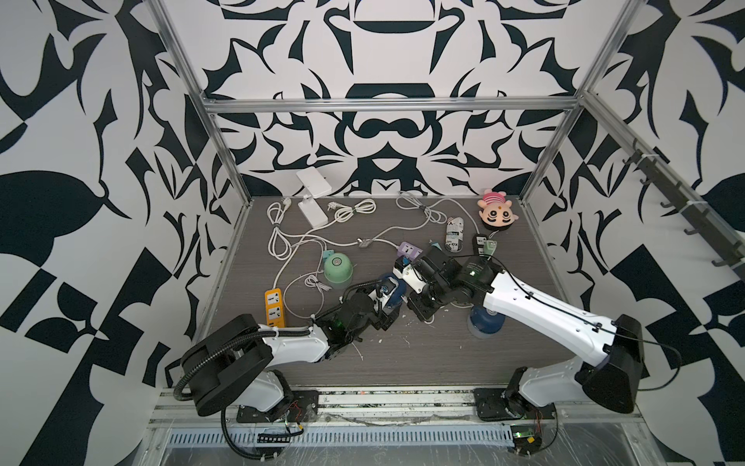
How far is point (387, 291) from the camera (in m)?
0.72
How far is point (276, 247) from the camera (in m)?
1.06
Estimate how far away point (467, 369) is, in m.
0.82
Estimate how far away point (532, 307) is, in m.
0.47
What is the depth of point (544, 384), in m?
0.57
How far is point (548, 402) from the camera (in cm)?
59.9
